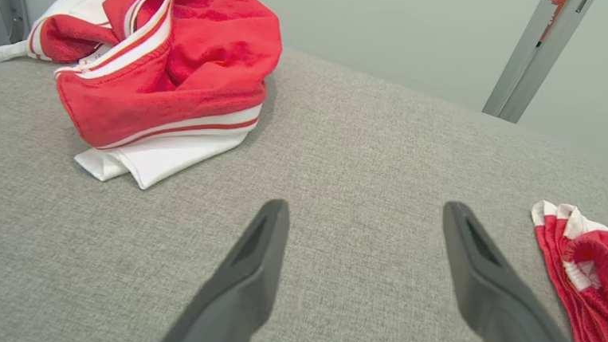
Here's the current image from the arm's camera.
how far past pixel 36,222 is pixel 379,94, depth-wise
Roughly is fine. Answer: 19 cm behind.
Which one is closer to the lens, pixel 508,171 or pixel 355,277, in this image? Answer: Looks like pixel 355,277.
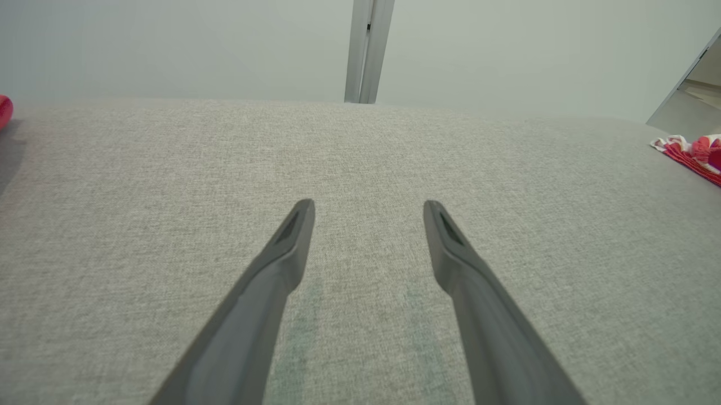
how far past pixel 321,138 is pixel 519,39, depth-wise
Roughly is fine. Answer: 37 cm behind.
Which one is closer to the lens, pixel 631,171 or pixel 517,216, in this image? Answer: Looks like pixel 517,216.
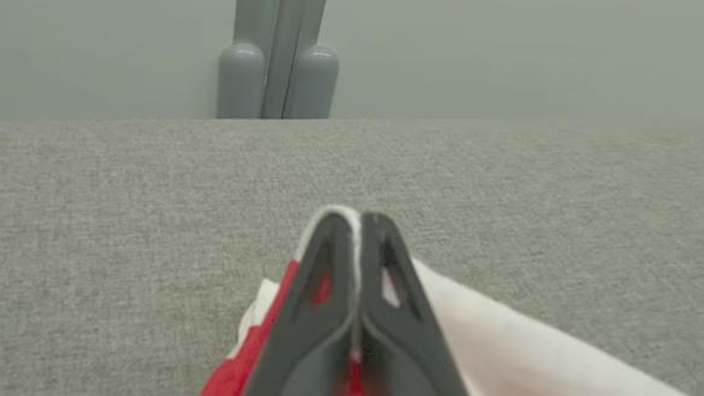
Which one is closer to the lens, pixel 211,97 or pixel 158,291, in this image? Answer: Looks like pixel 158,291.
